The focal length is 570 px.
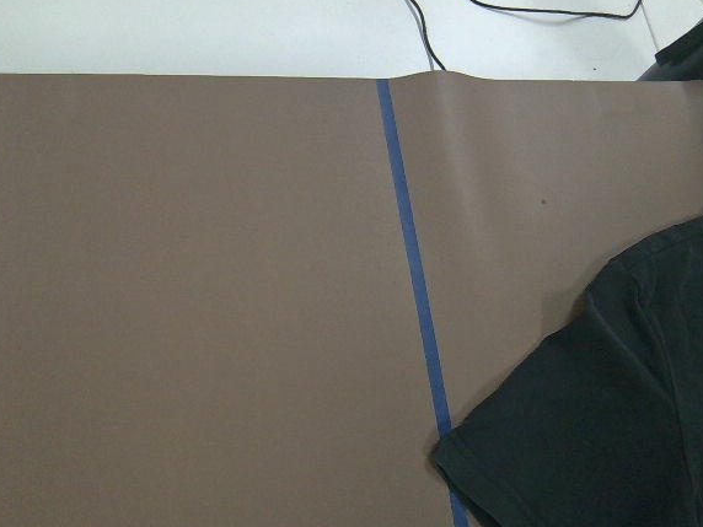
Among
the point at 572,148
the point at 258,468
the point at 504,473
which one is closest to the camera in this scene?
the point at 258,468

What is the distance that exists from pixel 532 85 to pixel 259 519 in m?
0.411

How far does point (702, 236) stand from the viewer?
48.5cm

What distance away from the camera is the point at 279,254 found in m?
0.406

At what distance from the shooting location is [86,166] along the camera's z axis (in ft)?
1.304

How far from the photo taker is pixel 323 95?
45.5cm

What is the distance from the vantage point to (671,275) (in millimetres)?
468

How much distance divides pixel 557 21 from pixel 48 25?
0.556m

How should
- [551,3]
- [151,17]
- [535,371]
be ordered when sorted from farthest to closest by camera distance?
[551,3] → [151,17] → [535,371]

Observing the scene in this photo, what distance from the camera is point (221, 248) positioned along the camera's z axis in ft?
1.309

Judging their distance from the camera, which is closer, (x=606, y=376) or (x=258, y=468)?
(x=258, y=468)

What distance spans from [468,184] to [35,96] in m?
0.327

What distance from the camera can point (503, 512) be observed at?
37.9 centimetres

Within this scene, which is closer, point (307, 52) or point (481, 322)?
point (481, 322)

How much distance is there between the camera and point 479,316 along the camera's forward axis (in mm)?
424

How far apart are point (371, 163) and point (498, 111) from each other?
0.128 meters

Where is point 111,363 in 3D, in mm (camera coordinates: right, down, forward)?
(-151, 63, 360)

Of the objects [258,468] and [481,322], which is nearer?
[258,468]

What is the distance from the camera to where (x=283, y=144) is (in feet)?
1.424

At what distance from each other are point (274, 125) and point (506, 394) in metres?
0.263

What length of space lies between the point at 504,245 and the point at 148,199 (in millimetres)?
267

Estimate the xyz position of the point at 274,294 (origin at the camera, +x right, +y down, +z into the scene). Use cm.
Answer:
(-5.3, 2.1, 39.7)

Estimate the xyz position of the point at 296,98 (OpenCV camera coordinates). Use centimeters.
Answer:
(-4.3, -12.9, 44.9)
